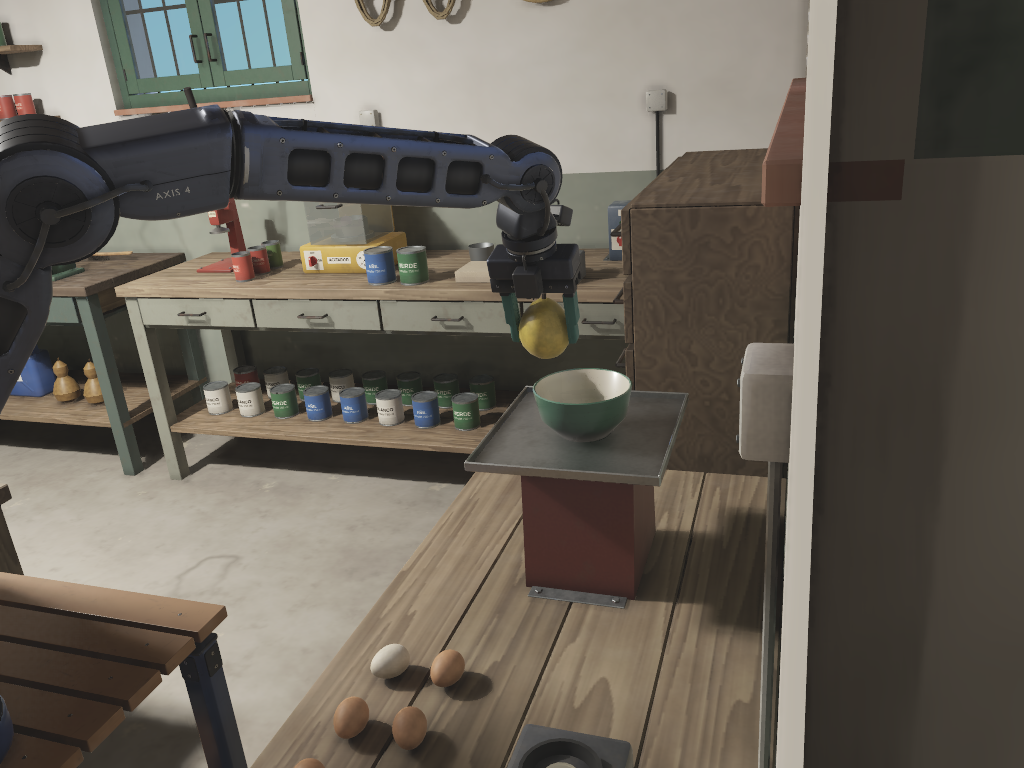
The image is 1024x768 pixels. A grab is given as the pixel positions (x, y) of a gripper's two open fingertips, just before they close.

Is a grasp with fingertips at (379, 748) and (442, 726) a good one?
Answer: Yes

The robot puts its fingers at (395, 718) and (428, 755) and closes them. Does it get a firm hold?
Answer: Yes

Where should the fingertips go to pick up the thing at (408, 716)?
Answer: [[386, 743], [436, 732]]

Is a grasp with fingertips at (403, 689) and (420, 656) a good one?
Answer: No

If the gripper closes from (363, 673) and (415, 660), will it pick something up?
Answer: Yes

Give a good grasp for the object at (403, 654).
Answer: [[366, 674], [415, 666]]

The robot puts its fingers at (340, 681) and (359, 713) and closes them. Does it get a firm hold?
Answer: No

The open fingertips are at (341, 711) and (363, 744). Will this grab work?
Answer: Yes

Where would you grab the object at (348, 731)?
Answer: [[325, 727], [378, 726]]

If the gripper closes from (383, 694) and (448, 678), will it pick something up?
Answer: No

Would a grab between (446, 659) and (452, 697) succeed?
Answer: Yes

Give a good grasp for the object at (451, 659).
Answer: [[425, 681], [472, 673]]

